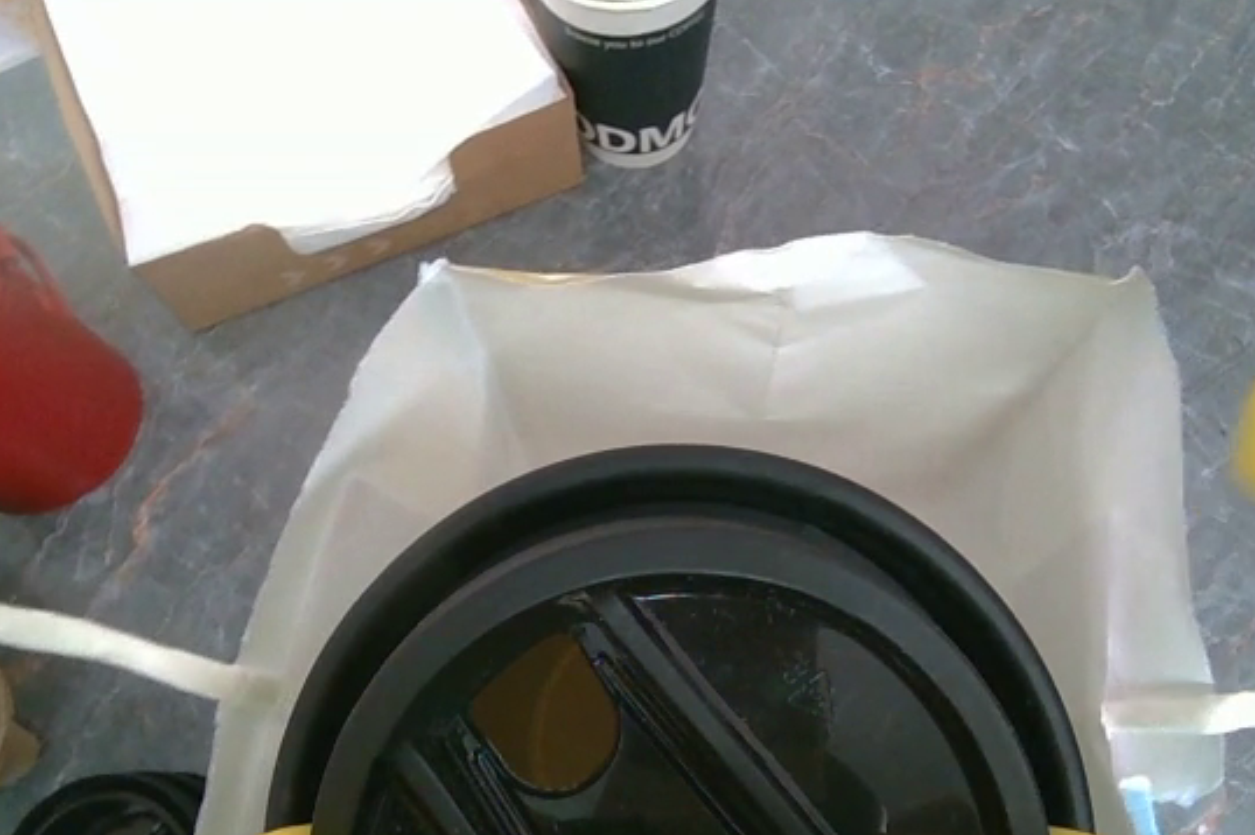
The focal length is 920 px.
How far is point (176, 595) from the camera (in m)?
0.40
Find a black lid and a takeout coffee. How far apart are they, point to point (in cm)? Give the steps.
Black lid: at (682, 822), depth ≈ 8.9 cm
Takeout coffee: at (628, 43), depth ≈ 37.5 cm
Difference in the image plane ≈ 23.4 cm
Depth difference = 37.5 - 8.9 = 28.6 cm
Straight-line distance = √(difference in the image plane² + depth difference²) = √(23.4² + 28.6²) = 37.0 cm
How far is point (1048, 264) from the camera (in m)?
0.45
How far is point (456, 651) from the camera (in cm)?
8.6
